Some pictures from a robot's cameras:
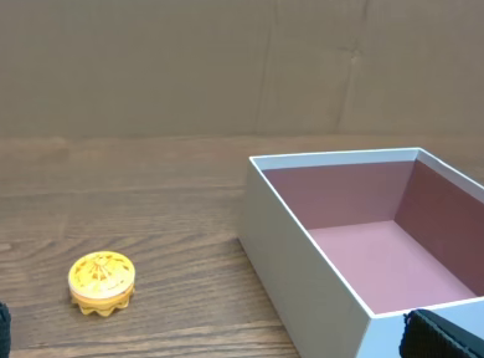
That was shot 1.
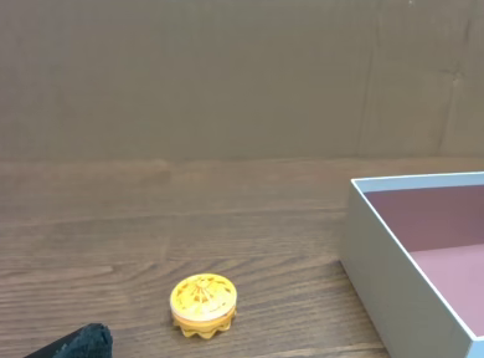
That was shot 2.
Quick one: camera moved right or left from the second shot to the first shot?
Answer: right
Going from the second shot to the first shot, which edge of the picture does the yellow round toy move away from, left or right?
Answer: right
